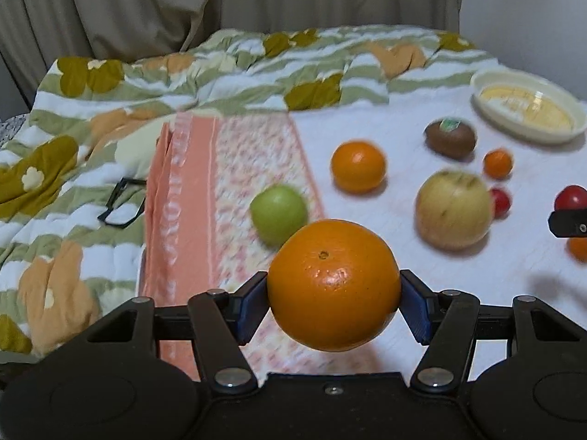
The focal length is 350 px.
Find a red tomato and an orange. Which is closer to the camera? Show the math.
Red tomato: at (572, 198), depth ~ 19.1 cm
Orange: at (334, 277), depth ~ 12.2 cm
Depths: 12.2 < 19.1
Answer: orange
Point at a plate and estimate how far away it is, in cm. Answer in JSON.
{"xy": [524, 104], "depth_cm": 48.1}
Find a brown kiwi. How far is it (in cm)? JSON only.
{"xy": [449, 137], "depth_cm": 37.1}
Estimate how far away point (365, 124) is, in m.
0.45
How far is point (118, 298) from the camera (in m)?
0.49
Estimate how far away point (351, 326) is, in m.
0.12
